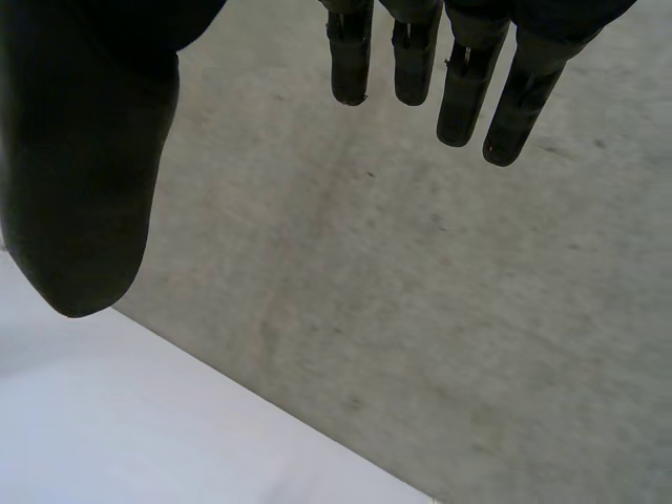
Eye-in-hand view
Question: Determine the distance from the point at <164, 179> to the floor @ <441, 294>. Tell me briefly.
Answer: ~53.8 centimetres

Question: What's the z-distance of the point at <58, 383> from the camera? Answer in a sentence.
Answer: I'd say 55.2 centimetres.

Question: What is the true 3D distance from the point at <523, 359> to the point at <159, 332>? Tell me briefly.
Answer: 62.5 centimetres

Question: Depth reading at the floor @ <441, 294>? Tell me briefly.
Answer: Maybe 64.2 centimetres.

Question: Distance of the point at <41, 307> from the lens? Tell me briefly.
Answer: Looks like 68.4 centimetres.

